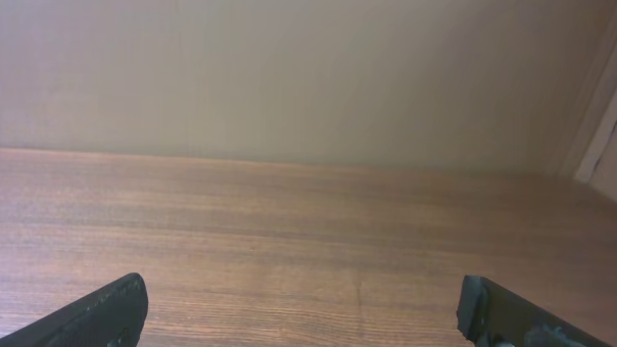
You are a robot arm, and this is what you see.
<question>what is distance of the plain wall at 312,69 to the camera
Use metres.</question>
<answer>approximately 0.575 m</answer>
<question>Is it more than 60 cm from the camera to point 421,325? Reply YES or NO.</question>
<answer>NO</answer>
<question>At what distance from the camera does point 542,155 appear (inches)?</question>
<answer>approximately 25.2 in</answer>
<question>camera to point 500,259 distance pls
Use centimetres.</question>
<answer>approximately 40.7 cm</answer>
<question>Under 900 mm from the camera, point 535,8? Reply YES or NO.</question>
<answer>YES</answer>
